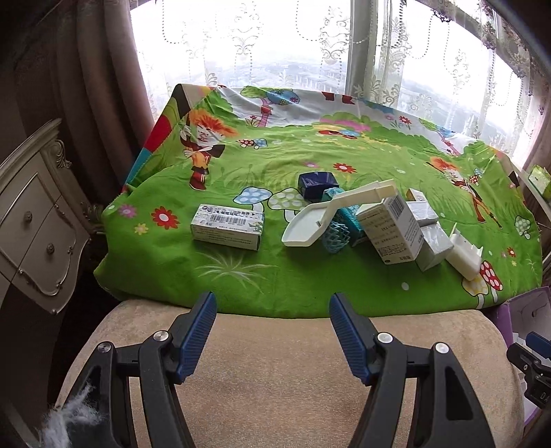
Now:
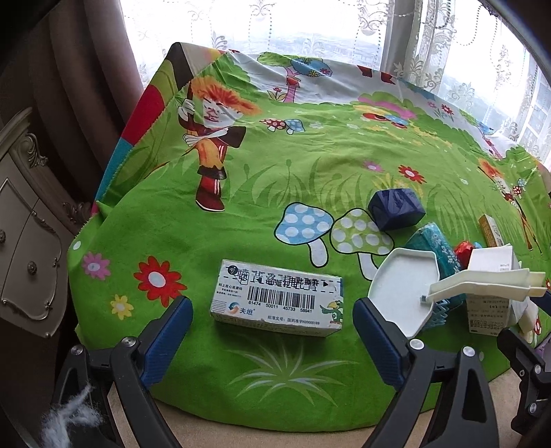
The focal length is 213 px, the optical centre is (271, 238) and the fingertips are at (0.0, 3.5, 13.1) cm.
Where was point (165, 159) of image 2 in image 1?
[171, 163]
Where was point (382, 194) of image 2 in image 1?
[304, 175]
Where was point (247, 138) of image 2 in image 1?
[225, 151]
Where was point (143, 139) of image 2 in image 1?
[158, 149]
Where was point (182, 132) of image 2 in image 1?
[182, 148]
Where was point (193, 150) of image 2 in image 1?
[189, 158]
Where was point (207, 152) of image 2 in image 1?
[198, 159]
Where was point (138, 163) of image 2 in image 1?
[154, 164]
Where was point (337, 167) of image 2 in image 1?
[283, 166]
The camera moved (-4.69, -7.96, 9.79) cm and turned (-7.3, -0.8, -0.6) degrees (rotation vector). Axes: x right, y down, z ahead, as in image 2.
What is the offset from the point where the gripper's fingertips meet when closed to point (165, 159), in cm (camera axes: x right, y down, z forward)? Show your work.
Match in image 1: (171, 163)
Lens distortion: too large to triangulate
Estimated depth ≈ 20.0 cm
Right of the camera ≈ -11.5 cm
Down from the camera ≈ -8.6 cm
From the fingertips = (right, down, depth) − fingertips = (-11.5, -8.6, 20.0) − (0.0, 3.5, 13.1) = (-11.5, -12.1, 6.9) cm
Is that point where the fingertips would close? no
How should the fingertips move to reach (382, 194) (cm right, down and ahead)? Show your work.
Match in image 1: (304, 175)
Lens distortion: too large to triangulate
Estimated depth ≈ 16.2 cm
Right of the camera ≈ 9.5 cm
Down from the camera ≈ -3.8 cm
From the fingertips = (right, down, depth) − fingertips = (9.5, -3.8, 16.2) − (0.0, 3.5, 13.1) = (9.5, -7.3, 3.1) cm
Is that point where the fingertips would close? no
